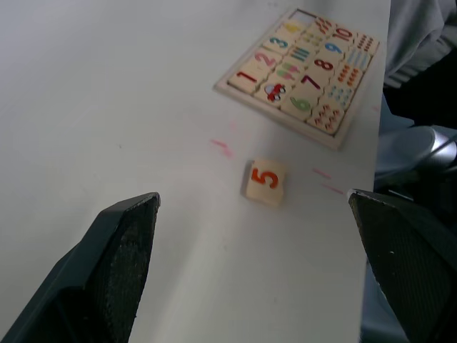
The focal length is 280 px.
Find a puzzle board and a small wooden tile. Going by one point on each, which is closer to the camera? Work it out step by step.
Puzzle board: pixel (305, 73), depth ≈ 29.0 cm
Small wooden tile: pixel (267, 174), depth ≈ 21.9 cm
Comparison: 21.9 < 29.0
Closer to the camera: small wooden tile
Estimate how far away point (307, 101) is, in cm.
26.8
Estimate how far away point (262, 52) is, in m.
0.30
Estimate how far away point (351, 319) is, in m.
0.18
